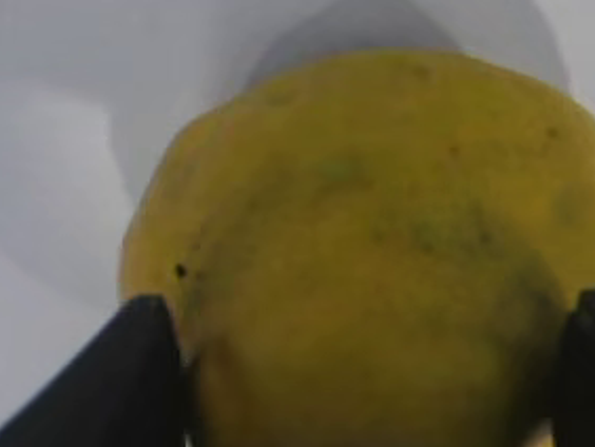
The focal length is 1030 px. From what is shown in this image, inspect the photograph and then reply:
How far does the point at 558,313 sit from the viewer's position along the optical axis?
12.4cm

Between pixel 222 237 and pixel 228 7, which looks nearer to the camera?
pixel 222 237

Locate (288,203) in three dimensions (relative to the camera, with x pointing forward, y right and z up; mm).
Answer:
(123, -1, 2)

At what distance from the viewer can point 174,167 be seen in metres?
0.147

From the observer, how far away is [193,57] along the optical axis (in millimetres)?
168

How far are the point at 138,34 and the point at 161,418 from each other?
76mm

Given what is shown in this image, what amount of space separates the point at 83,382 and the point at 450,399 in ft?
0.122

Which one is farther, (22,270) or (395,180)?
(22,270)

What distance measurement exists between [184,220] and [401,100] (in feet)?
0.106

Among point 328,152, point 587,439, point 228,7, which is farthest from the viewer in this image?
point 228,7

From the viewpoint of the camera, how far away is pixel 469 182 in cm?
12.7

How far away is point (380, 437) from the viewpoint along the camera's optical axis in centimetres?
10.7

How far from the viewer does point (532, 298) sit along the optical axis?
0.121 meters

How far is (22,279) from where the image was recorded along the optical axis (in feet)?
0.601

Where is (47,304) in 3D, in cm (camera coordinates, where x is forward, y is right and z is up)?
(18.5, -4.3, -1.4)

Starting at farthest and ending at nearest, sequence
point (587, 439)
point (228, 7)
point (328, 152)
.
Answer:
point (228, 7), point (328, 152), point (587, 439)

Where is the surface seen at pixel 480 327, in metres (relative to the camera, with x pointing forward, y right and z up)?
(0.114, 0.020, -0.011)

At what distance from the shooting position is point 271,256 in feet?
0.388

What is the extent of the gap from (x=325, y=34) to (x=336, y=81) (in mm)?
28

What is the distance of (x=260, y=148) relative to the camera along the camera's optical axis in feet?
0.439

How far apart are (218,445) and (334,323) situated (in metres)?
0.017

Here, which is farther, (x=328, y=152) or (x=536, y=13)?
(x=536, y=13)

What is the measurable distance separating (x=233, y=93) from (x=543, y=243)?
6.3 cm
